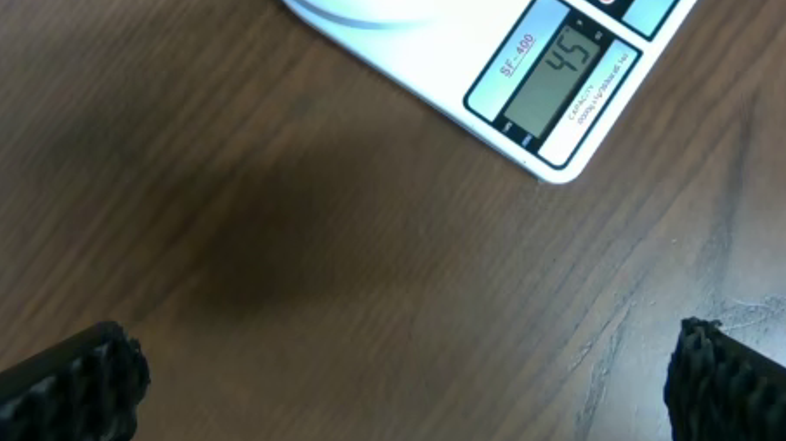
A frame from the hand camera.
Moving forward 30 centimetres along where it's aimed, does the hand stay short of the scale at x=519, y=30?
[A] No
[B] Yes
[A]
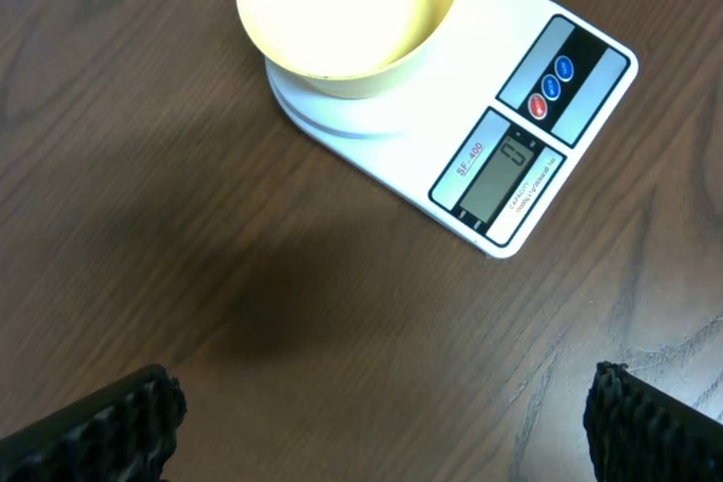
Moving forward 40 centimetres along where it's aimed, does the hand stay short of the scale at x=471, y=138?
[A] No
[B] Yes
[A]
